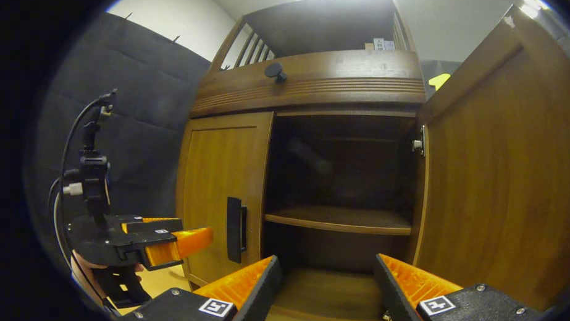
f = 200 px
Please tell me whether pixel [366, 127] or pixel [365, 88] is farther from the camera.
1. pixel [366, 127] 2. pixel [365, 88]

1

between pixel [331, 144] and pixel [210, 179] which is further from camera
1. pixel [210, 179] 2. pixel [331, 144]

2

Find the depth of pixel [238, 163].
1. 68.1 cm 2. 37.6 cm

2

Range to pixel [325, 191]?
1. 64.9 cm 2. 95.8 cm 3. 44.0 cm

1

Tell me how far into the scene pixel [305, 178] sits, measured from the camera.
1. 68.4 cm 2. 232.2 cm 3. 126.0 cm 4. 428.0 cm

1

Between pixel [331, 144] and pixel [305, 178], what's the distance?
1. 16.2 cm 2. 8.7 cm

1

